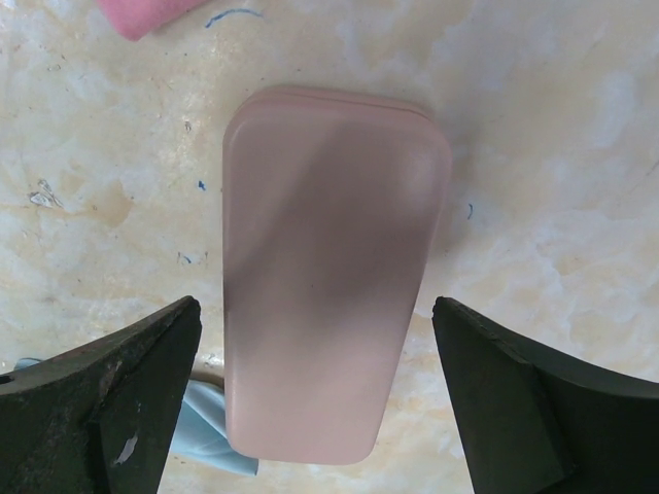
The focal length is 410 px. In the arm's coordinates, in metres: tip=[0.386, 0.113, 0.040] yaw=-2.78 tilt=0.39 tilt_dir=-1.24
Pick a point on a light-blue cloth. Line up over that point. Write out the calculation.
Light-blue cloth: pixel (200, 434)
Where the gripper would land: (319, 305)
Error right in the image ≈ -0.062 m
Error up in the image ≈ -0.093 m
Image right, in the arm's axes = (cos(yaw), sin(yaw)) = (cos(-2.78), sin(-2.78)) = (-0.935, -0.354)
Image up, in the arm's axes = (-sin(yaw), cos(yaw)) = (0.354, -0.935)
Move = error right · image right + error up · image up = -0.062 · (-0.935, -0.354) + (-0.093) · (0.354, -0.935) = (0.025, 0.109) m
Goal = tip + move = (0.386, 0.113) + (0.025, 0.109) = (0.411, 0.222) m
Length of the move = √(0.025² + 0.109²) = 0.112 m
Lined up already (within 0.02 m)? 0.112 ≥ 0.02, so no
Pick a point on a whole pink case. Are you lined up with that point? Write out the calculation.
Whole pink case: pixel (337, 175)
Where the gripper would land: (319, 305)
Error right in the image ≈ 0.006 m
Error up in the image ≈ 0.051 m
Image right, in the arm's axes = (cos(yaw), sin(yaw)) = (cos(-2.78), sin(-2.78)) = (-0.935, -0.354)
Image up, in the arm's axes = (-sin(yaw), cos(yaw)) = (0.354, -0.935)
Move = error right · image right + error up · image up = 0.006 · (-0.935, -0.354) + 0.051 · (0.354, -0.935) = (0.012, -0.050) m
Goal = tip + move = (0.386, 0.113) + (0.012, -0.050) = (0.398, 0.063) m
Length of the move = √(0.012² + (-0.050)²) = 0.051 m
Lined up (within 0.02 m)? 0.051 ≥ 0.02, so no
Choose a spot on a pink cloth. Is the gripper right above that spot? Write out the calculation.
Pink cloth: pixel (134, 18)
Where the gripper would land: (319, 305)
Error right in the image ≈ -0.052 m
Error up in the image ≈ 0.092 m
Image right, in the arm's axes = (cos(yaw), sin(yaw)) = (cos(-2.78), sin(-2.78)) = (-0.935, -0.354)
Image up, in the arm's axes = (-sin(yaw), cos(yaw)) = (0.354, -0.935)
Move = error right · image right + error up · image up = -0.052 · (-0.935, -0.354) + 0.092 · (0.354, -0.935) = (0.081, -0.068) m
Goal = tip + move = (0.386, 0.113) + (0.081, -0.068) = (0.467, 0.045) m
Length of the move = √(0.081² + (-0.068)²) = 0.106 m
Lined up (within 0.02 m)? 0.106 ≥ 0.02, so no
